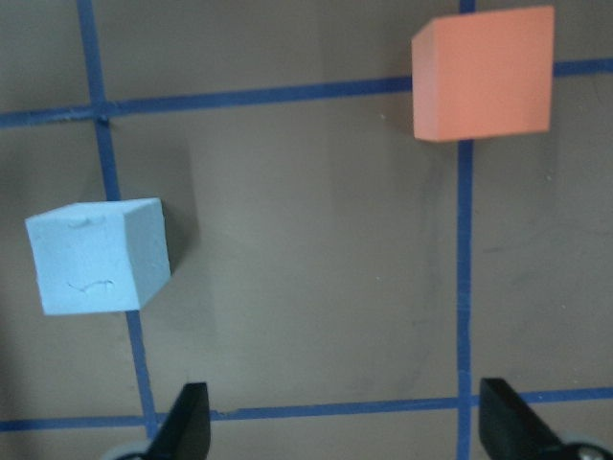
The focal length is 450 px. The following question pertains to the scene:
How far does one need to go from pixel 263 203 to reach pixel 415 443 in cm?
22.1

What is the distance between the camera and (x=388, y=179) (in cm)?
30.3

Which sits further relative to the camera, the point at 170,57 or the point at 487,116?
the point at 170,57

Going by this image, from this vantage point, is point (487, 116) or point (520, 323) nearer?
point (487, 116)

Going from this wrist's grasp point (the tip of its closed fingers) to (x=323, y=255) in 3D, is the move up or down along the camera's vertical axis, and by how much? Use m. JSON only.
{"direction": "up", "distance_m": 0.040}

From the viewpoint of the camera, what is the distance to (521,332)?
325 millimetres

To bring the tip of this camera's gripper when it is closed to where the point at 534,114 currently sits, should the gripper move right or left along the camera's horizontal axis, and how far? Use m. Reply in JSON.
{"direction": "right", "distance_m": 0.106}

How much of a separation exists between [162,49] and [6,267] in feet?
0.65

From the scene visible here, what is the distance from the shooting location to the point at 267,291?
324 millimetres

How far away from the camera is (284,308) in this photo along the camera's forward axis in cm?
32.7

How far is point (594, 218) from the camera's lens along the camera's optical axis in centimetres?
30.4

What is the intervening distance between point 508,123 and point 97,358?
327mm

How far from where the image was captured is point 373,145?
11.76 inches

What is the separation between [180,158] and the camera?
1.001 ft

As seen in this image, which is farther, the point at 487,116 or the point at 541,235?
the point at 541,235

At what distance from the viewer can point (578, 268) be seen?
0.31 metres

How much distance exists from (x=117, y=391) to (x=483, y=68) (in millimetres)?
338

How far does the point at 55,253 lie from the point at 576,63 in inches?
13.42

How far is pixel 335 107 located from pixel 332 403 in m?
0.22

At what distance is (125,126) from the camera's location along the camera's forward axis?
0.989 feet

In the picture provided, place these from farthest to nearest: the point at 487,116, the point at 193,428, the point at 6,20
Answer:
the point at 6,20 > the point at 487,116 > the point at 193,428

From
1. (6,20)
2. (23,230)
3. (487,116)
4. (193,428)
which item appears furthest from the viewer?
(23,230)

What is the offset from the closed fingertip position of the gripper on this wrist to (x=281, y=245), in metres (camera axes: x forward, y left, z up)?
(0.156, 0.031, 0.046)

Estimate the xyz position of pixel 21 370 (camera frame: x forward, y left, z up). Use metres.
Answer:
(0.345, 0.224, -0.109)

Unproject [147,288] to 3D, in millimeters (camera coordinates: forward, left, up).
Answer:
(282, 102, -37)

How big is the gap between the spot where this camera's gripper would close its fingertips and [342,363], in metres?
0.18

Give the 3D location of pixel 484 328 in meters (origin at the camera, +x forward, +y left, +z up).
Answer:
(0.325, -0.128, -0.072)
